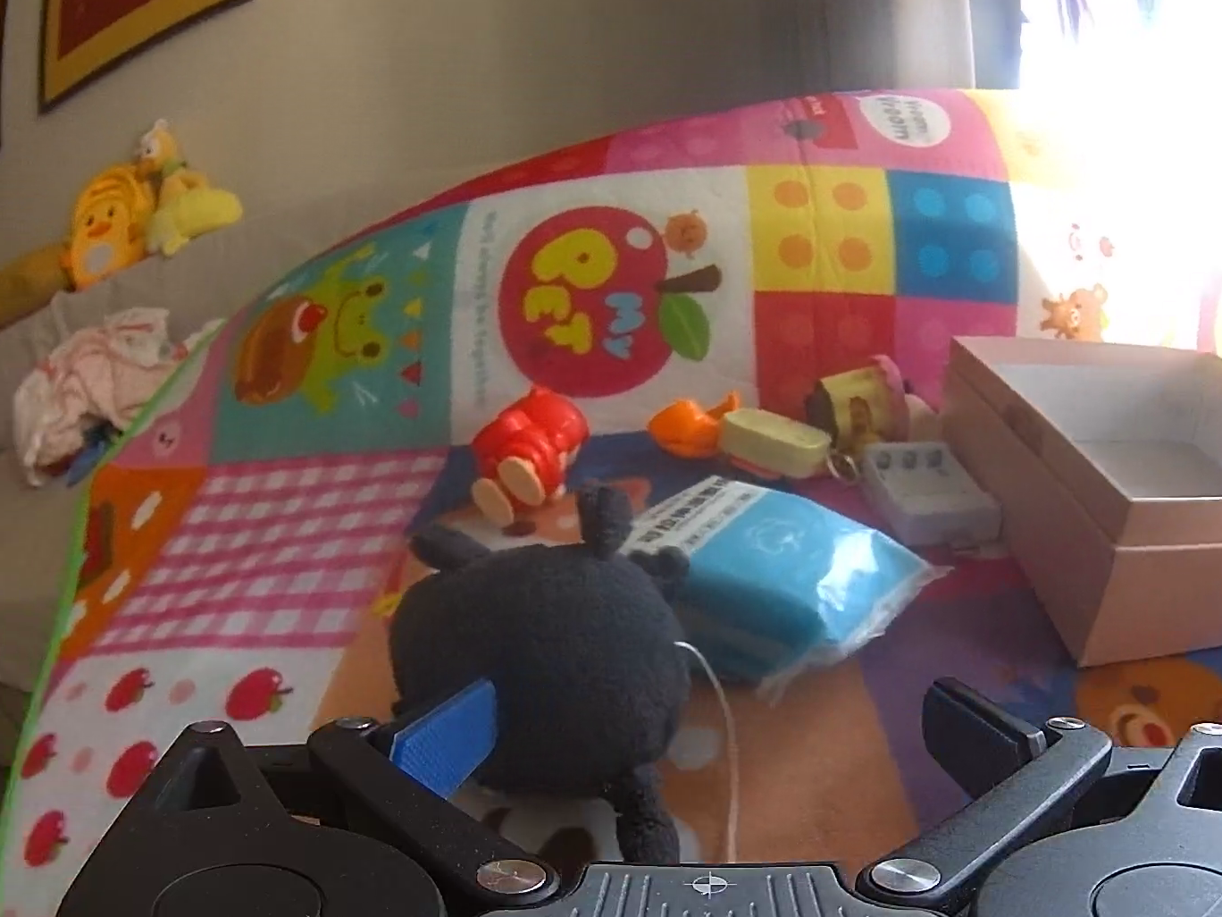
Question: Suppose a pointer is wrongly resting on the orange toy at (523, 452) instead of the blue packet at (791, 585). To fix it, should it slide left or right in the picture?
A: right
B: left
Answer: A: right

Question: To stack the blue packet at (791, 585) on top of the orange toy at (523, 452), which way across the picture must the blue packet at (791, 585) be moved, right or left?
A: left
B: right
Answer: A: left

